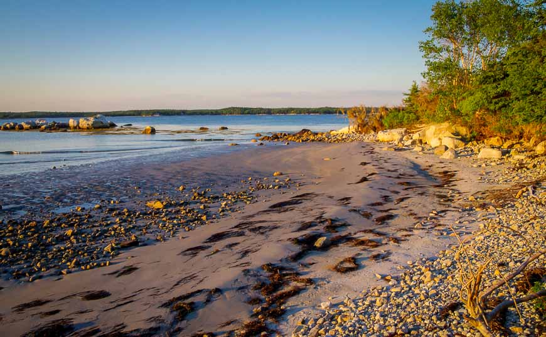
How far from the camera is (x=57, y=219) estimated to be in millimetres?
8109

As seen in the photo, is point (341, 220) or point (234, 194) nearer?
point (341, 220)

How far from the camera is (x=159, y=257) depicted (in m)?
5.99

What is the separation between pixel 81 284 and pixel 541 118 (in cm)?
1407

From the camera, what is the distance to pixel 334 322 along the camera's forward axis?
3.60 meters

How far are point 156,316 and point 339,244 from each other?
3.03 meters

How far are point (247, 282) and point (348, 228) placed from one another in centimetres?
264

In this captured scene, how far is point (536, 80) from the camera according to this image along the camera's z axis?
11.8 metres

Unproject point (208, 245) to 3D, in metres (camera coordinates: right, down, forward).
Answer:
(-1.15, 1.38, 6.29)

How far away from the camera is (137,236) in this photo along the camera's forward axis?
708cm

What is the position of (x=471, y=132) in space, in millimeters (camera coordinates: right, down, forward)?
(9955, -1830, 17672)

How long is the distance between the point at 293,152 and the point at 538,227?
15.5m

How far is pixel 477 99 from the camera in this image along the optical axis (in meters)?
14.7

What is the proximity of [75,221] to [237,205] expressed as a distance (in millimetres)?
3756

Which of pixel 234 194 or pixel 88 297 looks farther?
pixel 234 194

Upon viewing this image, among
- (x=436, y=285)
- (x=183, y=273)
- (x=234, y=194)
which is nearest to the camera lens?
(x=436, y=285)

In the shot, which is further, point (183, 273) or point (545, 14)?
point (545, 14)

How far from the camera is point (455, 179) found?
10625 millimetres

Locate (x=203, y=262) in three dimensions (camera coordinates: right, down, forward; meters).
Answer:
(-1.11, 1.49, 5.61)

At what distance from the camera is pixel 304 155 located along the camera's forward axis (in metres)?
19.0

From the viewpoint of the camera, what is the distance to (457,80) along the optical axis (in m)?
18.5

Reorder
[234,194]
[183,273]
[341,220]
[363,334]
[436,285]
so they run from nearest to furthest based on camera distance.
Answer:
[363,334] → [436,285] → [183,273] → [341,220] → [234,194]

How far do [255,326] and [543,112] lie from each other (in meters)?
12.4
